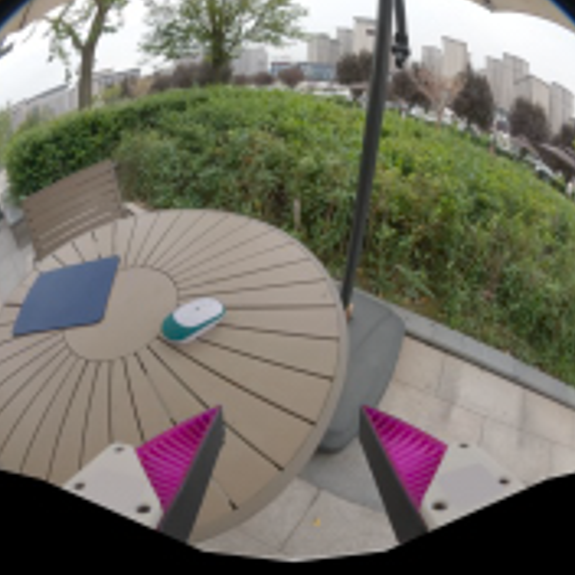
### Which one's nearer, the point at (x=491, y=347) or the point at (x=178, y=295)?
point at (x=178, y=295)

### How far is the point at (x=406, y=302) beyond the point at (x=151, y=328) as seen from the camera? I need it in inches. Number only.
44.5

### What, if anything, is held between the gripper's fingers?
Nothing

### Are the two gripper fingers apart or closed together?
The two gripper fingers are apart.

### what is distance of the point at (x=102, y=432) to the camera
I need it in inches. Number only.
10.6

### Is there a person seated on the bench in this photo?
No

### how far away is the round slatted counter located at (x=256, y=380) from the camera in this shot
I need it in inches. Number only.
14.2

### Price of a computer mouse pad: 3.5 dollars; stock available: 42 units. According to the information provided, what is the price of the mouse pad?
3.5 dollars

